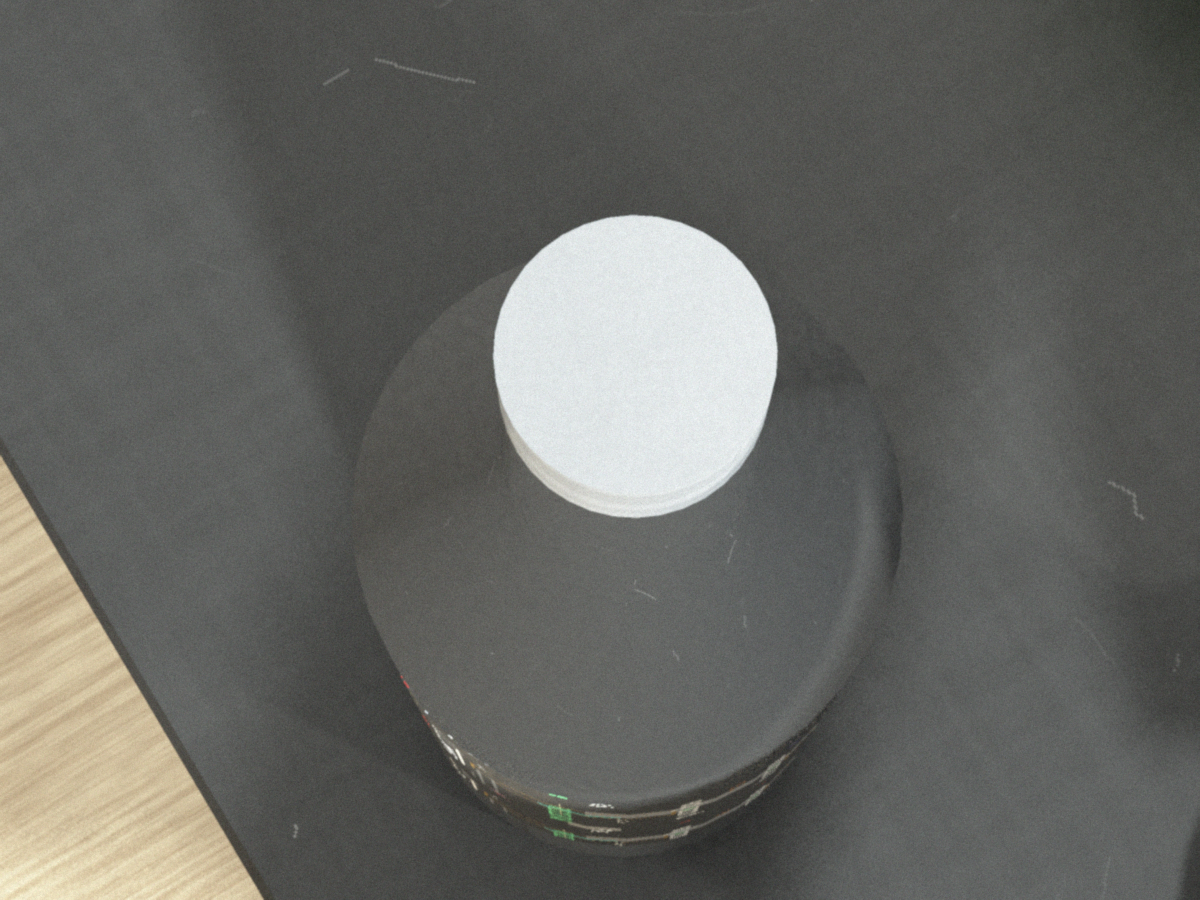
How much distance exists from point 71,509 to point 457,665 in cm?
22.2

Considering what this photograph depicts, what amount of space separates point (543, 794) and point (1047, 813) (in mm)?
174

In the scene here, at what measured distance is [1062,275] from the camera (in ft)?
2.241

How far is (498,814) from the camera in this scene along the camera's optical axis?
26.03 inches

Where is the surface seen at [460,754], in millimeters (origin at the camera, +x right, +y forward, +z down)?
(-21, 545, 47)

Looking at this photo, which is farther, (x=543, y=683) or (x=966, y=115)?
(x=966, y=115)

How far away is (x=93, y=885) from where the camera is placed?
127.1cm

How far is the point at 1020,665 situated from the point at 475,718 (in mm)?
216

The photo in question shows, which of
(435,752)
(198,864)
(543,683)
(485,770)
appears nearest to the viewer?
(543,683)

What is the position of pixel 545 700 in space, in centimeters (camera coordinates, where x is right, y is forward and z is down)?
(-0.7, 46.4, 3.3)

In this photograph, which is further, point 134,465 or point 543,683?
point 134,465

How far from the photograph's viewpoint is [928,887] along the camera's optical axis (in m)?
0.664

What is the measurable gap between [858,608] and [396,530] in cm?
6.3

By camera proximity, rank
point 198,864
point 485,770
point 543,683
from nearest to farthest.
point 543,683 < point 485,770 < point 198,864

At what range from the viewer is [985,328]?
681 mm

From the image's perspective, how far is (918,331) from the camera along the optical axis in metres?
0.681

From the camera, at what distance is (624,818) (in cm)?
54.6

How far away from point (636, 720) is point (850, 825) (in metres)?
0.208

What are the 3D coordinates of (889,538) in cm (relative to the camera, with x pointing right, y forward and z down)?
(3.9, 48.2, 1.2)

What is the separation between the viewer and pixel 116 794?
1276 millimetres

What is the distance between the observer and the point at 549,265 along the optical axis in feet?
1.232

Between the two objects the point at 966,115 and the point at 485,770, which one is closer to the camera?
the point at 485,770

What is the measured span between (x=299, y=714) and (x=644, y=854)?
0.070 m
